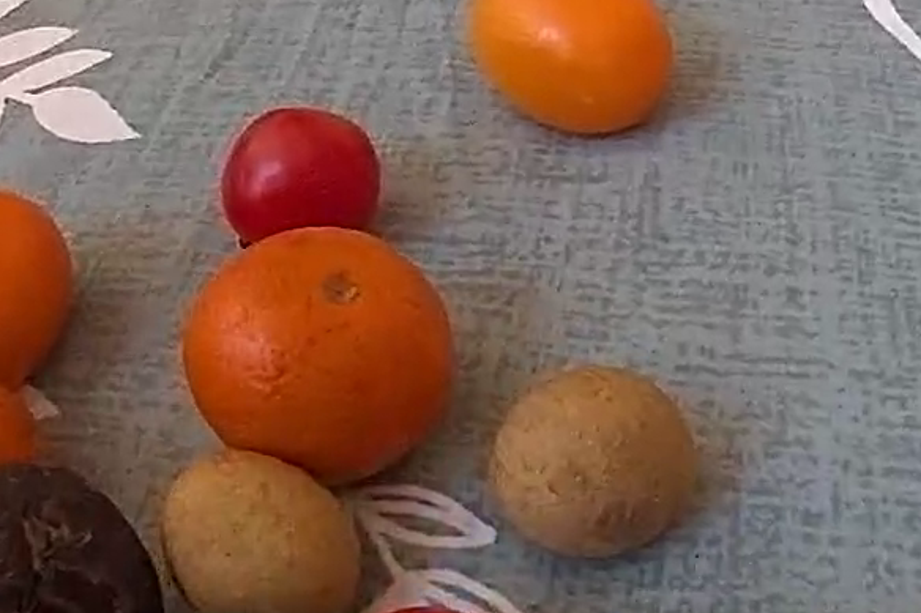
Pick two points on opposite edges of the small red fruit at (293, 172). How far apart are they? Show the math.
Physical size ≈ 2.9 cm
Edge pixels: (219, 181), (379, 162)
Size in pixels = √((379 - 219)² + (181 - 162)²) = 161 px
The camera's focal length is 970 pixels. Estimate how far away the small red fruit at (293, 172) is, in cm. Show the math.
Depth = focal length × physical size / size in pixels = 970 × 2.9 / 161 = 17.5 cm
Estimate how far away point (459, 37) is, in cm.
22.2
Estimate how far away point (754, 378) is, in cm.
15.2
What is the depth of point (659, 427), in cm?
12.5
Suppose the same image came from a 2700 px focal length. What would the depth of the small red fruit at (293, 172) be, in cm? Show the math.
Depth = focal length × physical size / size in pixels = 2700 × 2.9 / 161 = 48.6 cm
